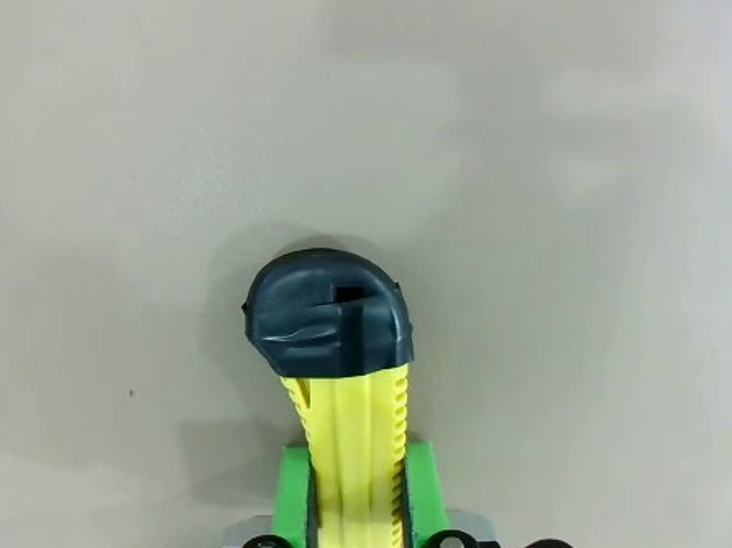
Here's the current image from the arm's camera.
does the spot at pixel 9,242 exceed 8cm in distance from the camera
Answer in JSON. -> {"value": true}
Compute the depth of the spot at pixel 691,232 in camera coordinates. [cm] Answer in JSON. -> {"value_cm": 14.1}
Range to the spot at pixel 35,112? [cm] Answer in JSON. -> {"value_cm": 12.3}
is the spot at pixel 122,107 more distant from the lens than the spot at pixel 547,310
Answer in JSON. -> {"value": false}
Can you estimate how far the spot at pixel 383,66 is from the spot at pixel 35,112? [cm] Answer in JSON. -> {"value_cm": 8.2}
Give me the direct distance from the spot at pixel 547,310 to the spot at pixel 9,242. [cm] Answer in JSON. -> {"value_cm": 13.8}
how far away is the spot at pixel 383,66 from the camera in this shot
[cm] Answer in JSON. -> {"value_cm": 12.6}
